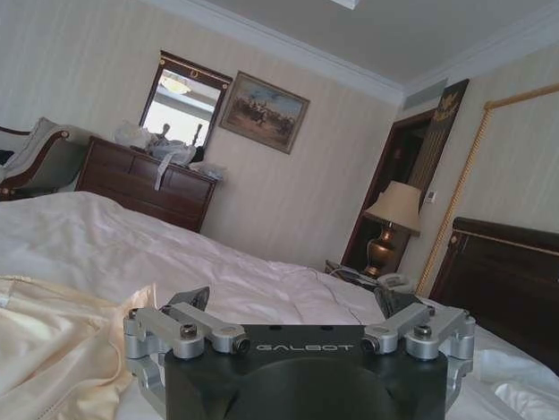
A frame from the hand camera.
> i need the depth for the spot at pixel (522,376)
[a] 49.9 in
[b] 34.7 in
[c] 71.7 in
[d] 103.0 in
a
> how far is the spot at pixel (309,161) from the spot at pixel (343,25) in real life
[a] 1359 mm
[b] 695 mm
a
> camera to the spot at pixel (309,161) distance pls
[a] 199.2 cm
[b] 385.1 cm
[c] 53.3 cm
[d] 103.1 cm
b
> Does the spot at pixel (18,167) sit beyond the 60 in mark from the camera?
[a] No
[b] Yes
b
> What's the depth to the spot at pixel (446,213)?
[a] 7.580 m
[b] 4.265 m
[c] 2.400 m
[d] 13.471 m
c
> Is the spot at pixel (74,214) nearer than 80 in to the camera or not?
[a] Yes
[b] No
a
